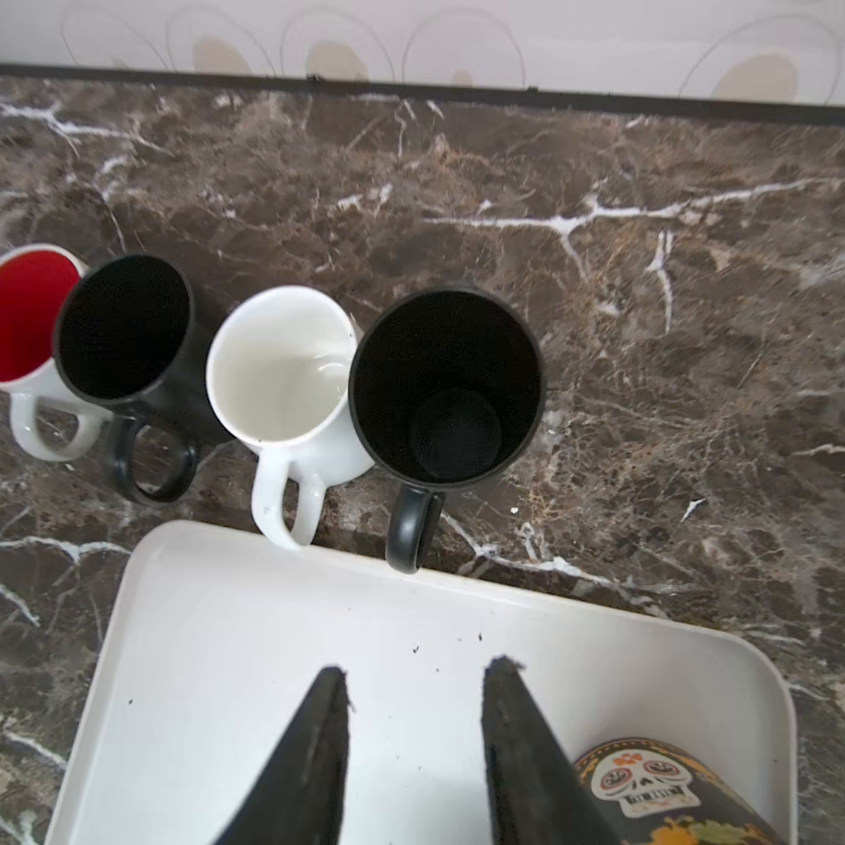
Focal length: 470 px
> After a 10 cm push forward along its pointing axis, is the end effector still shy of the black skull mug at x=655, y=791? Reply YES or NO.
NO
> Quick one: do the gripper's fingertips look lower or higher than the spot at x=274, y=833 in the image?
higher
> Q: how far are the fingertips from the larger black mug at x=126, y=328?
approximately 28.4 cm
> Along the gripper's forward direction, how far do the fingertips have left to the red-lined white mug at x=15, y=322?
approximately 23.7 cm
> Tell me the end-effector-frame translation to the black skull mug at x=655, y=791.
9.9 cm right, 12.7 cm down and 4.5 cm forward
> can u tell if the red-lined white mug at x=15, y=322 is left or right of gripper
left
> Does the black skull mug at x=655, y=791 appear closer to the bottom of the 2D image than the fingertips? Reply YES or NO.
YES
